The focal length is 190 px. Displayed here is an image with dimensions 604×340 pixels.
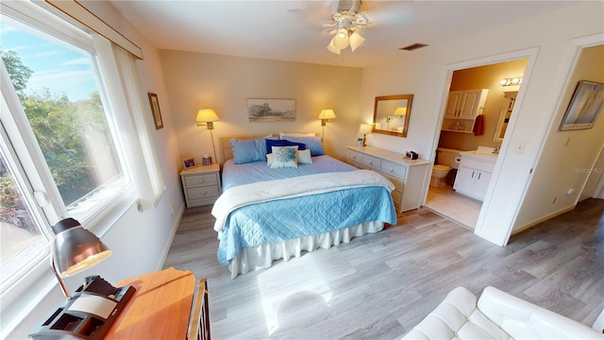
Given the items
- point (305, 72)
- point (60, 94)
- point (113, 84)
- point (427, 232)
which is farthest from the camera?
point (305, 72)

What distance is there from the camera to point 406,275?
5.89 feet

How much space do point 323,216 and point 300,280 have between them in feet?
2.00

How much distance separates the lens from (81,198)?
48.9 inches

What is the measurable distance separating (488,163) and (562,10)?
1.92 meters

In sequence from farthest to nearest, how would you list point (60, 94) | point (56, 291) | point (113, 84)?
point (113, 84) > point (60, 94) > point (56, 291)

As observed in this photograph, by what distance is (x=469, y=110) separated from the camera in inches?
139

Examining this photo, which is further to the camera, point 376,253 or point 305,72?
point 305,72

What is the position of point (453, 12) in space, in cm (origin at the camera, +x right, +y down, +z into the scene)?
(131, -136, 167)

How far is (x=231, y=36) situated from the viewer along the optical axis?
87.3 inches

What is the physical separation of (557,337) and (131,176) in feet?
9.16

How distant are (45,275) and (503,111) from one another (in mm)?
5278

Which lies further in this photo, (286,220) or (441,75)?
(441,75)

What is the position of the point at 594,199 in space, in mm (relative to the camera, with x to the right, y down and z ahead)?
(4823, 491, 3186)

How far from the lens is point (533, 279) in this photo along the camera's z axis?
1741 mm

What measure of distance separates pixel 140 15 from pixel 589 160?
5.49 meters

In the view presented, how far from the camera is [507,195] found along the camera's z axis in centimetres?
206

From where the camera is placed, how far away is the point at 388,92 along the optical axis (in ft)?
11.0

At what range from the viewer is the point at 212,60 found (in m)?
2.91

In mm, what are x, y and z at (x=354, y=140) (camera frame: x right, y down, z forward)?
(1152, -654, 4242)

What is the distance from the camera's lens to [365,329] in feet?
4.47

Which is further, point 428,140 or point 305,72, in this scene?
point 305,72

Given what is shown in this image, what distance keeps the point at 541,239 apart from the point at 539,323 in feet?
7.04
